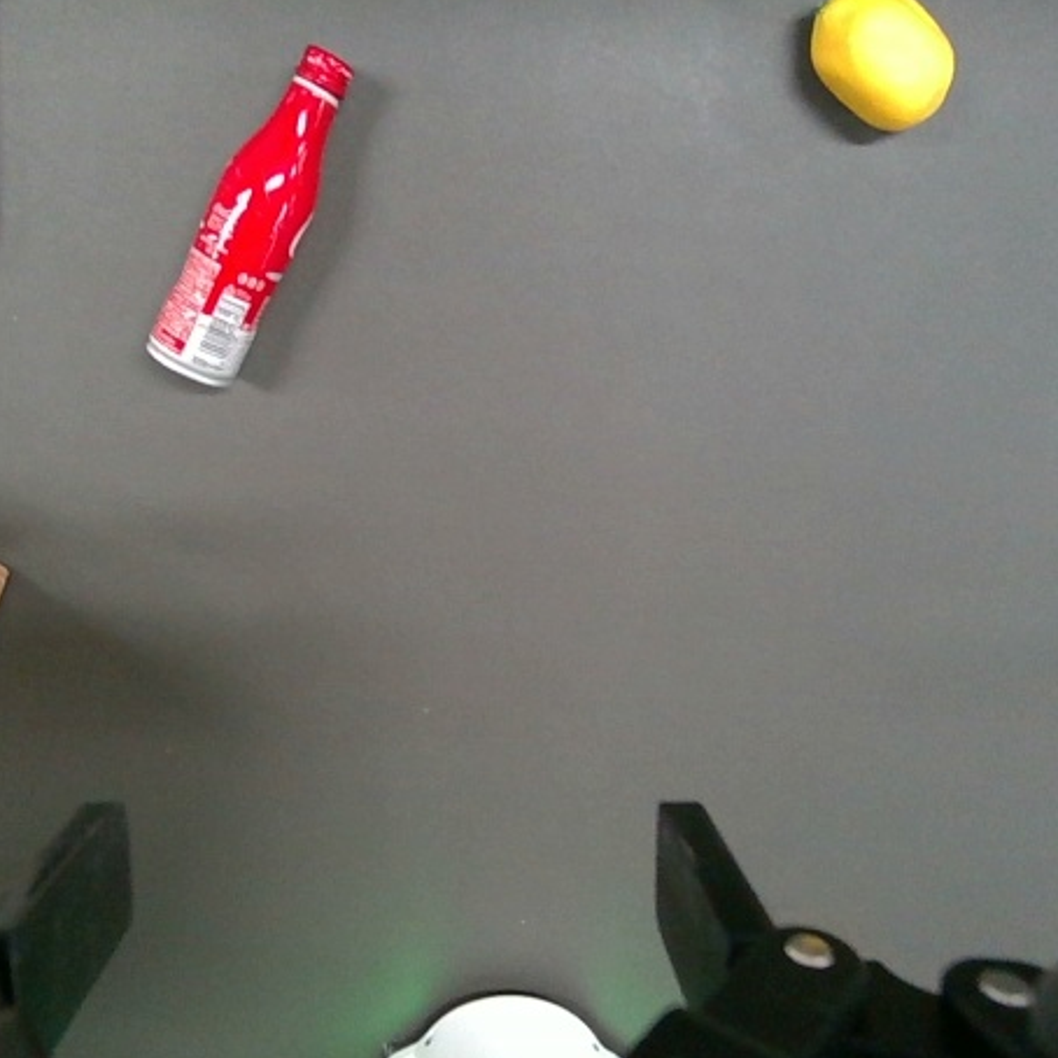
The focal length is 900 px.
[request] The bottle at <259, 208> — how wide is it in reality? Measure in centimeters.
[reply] 4.9 cm or so.
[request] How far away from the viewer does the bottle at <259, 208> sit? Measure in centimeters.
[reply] Its depth is about 46.8 cm.
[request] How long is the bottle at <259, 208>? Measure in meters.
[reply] Around 0.184 m, longest side.
